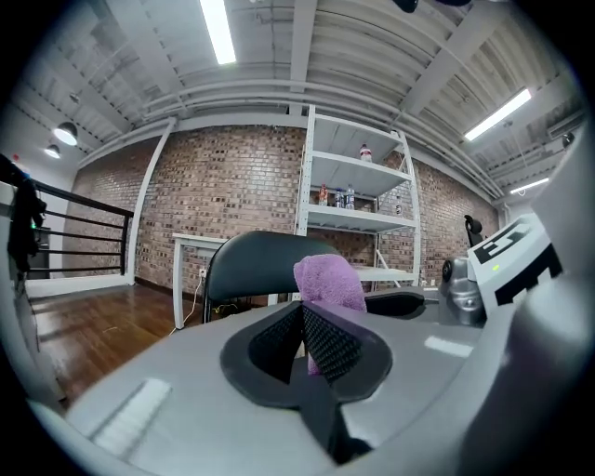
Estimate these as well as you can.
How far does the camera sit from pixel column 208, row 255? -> 3.0 ft
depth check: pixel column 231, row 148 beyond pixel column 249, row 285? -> Yes
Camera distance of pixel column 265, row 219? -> 4.9 ft
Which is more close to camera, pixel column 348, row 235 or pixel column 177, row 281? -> Pixel column 177, row 281
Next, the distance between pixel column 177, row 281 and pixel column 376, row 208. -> 7.0 ft
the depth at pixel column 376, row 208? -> 5.2 ft
